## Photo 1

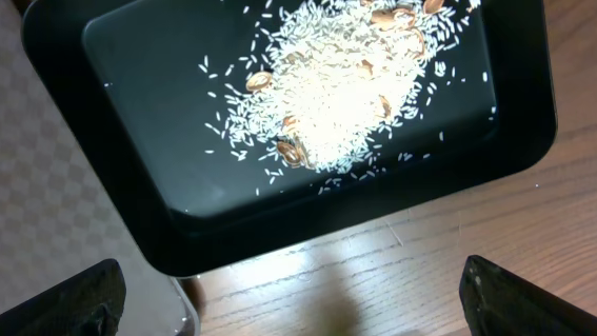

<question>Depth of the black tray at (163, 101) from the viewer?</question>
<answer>The black tray at (163, 101) sits about 23.0 cm away.</answer>
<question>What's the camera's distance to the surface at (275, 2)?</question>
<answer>About 21.2 cm.</answer>
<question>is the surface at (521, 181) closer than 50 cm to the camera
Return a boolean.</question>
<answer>True</answer>
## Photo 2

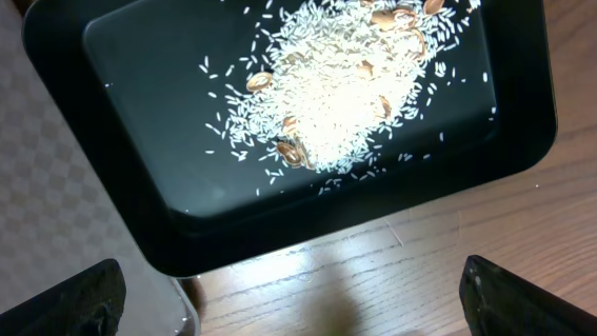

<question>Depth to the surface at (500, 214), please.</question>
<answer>Around 27.3 cm.</answer>
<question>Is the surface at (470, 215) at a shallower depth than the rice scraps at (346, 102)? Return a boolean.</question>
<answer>False</answer>
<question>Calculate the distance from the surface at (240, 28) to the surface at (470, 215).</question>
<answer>Roughly 22.1 cm in a straight line.</answer>
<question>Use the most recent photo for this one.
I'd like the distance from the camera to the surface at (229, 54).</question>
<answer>It's roughly 22.2 cm from the lens.</answer>
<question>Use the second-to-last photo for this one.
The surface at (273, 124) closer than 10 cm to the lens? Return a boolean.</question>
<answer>False</answer>
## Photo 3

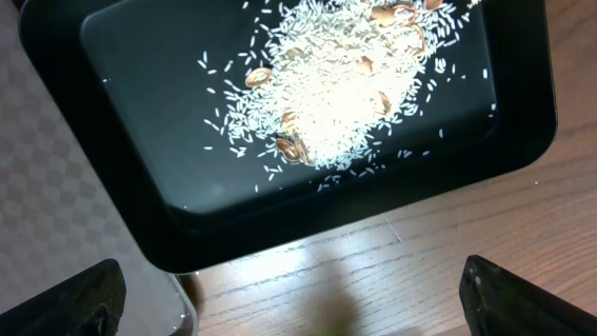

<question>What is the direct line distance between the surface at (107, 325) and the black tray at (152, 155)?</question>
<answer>Best guess: 17.4 cm.</answer>
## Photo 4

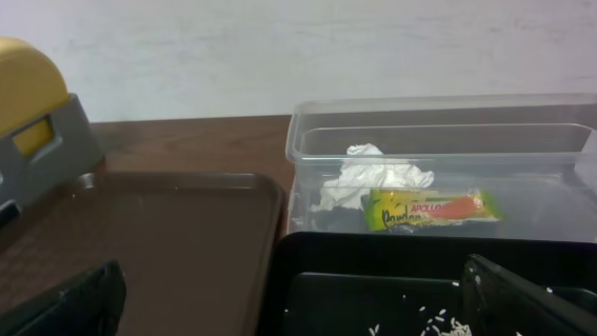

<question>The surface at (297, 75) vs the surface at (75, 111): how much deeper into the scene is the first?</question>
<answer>The surface at (297, 75) sits 11.8 cm further back.</answer>
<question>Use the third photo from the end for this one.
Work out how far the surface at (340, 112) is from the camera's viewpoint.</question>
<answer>23.5 cm.</answer>
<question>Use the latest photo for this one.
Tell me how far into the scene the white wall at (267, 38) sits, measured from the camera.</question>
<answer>Estimated at 55.3 cm.</answer>
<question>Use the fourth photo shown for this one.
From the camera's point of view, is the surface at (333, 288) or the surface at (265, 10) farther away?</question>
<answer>The surface at (265, 10) is the farther one.</answer>
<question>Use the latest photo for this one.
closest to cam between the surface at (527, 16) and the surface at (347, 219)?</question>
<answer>That would be the surface at (347, 219).</answer>
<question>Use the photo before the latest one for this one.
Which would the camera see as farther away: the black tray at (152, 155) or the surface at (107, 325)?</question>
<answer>The black tray at (152, 155) is farther.</answer>
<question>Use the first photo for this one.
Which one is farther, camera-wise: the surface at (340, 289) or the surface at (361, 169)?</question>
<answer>The surface at (340, 289) is more distant.</answer>
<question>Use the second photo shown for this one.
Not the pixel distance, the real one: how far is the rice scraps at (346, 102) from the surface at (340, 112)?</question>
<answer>Looks like 0.8 cm.</answer>
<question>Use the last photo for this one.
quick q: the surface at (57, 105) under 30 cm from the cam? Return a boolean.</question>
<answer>False</answer>
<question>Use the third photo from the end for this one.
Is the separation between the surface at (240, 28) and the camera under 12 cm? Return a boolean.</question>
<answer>False</answer>
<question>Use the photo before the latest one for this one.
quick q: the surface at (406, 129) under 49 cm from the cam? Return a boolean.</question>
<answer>True</answer>
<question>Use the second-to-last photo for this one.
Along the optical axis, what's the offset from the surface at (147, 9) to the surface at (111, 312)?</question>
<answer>Something like -12.2 cm.</answer>
